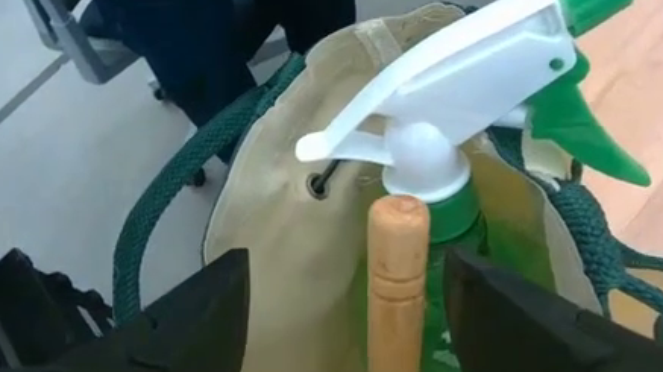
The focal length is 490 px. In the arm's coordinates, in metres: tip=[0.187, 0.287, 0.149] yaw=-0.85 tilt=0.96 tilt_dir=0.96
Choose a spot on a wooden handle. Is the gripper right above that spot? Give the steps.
Wooden handle: at (398, 318)
Spot straight below the gripper: (365, 291)
Error right in the picture ~ 0.007 m
Error up in the picture ~ -0.006 m
Picture right, in the arm's axes = (cos(yaw), sin(yaw)) = (cos(-0.85), sin(-0.85)) = (0.660, -0.751)
Picture up, in the arm's axes = (-sin(yaw), cos(yaw)) = (0.751, 0.660)
Move = error right * picture right + error up * picture up = 0.007 * (0.660, -0.751) + (-0.006) * (0.751, 0.660) = (0.000, -0.009) m
New position = tip + move = (0.187, 0.287) + (0.000, -0.009) = (0.187, 0.278) m
Distance to move = sqrt(0.000**2 + (-0.009)**2) = 0.009 m
Lined up (within 0.02 m)? 0.009 < 0.02, so yes
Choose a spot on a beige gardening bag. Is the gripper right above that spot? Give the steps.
Beige gardening bag: at (275, 196)
Spot straight below the gripper: (365, 291)
Error right in the picture ~ -0.027 m
Error up in the picture ~ 0.034 m
Picture right, in the arm's axes = (cos(yaw), sin(yaw)) = (cos(-0.85), sin(-0.85)) = (0.660, -0.751)
Picture up, in the arm's axes = (-sin(yaw), cos(yaw)) = (0.751, 0.660)
Move = error right * picture right + error up * picture up = -0.027 * (0.660, -0.751) + 0.034 * (0.751, 0.660) = (0.008, 0.043) m
New position = tip + move = (0.187, 0.287) + (0.008, 0.043) = (0.195, 0.330) m
Distance to move = sqrt(0.008**2 + 0.043**2) = 0.044 m
Lined up (within 0.02 m)? 0.044 >= 0.02, so no
